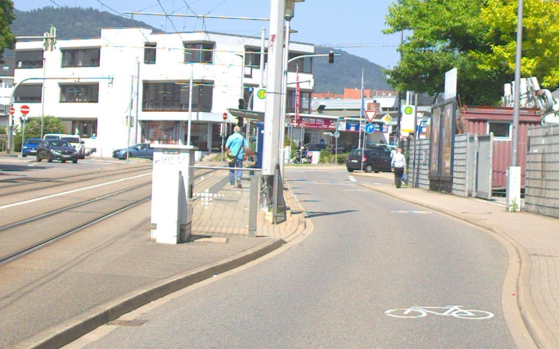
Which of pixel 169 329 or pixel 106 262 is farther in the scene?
pixel 106 262

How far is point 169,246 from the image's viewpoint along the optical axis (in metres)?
21.6

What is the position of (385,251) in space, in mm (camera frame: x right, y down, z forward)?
(1539, 1111, 23928)

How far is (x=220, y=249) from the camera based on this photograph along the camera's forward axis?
72.1 feet

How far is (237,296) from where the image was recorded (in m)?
16.7

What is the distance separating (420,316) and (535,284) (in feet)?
10.8

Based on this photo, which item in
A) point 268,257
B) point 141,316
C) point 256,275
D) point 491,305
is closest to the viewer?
point 141,316

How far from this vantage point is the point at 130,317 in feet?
47.0

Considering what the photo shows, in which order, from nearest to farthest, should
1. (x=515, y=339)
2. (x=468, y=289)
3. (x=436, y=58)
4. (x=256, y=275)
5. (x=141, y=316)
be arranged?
(x=515, y=339), (x=141, y=316), (x=468, y=289), (x=256, y=275), (x=436, y=58)

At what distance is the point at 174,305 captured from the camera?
15.5m

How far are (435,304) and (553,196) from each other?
22.6 metres

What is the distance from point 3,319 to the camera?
41.6ft

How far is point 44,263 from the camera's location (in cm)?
1808

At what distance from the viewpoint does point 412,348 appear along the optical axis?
12.4 metres

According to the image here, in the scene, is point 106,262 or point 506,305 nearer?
point 506,305

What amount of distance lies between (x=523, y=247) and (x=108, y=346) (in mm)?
13716

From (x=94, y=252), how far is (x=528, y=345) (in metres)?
8.24

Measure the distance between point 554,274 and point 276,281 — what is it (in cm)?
332

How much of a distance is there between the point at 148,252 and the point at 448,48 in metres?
52.7

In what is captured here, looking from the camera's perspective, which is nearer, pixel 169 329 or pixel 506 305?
pixel 169 329

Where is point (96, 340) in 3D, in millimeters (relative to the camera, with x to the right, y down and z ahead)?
(-1416, 1276, 12751)

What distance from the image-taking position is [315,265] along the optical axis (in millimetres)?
21107

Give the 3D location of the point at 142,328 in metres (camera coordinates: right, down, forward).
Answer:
(-1.13, 1.26, 13.58)
